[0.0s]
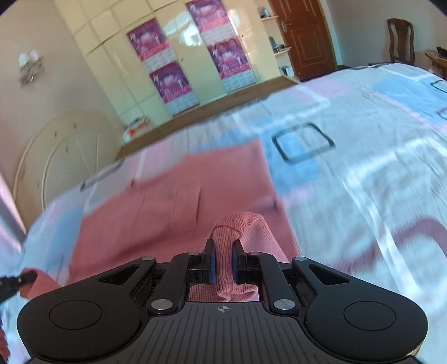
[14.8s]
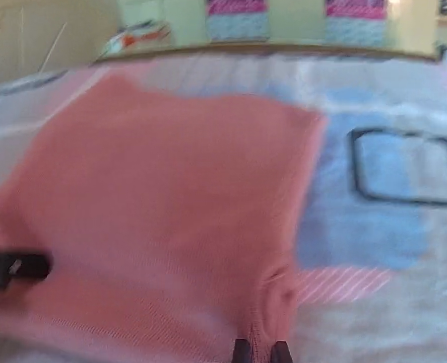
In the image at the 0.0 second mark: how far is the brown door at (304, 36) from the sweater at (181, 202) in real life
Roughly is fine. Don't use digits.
three hundred thirty centimetres
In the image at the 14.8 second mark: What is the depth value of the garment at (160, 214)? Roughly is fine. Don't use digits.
twenty-one centimetres
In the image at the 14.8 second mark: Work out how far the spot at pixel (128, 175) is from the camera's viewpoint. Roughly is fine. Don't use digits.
twenty-six centimetres
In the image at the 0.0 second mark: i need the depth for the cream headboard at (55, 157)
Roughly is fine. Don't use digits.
one hundred sixteen centimetres
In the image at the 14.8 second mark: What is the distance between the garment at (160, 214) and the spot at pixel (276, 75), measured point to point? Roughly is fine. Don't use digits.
thirty-one centimetres
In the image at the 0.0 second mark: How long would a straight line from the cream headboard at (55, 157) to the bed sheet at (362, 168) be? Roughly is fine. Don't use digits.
one hundred seventy-four centimetres
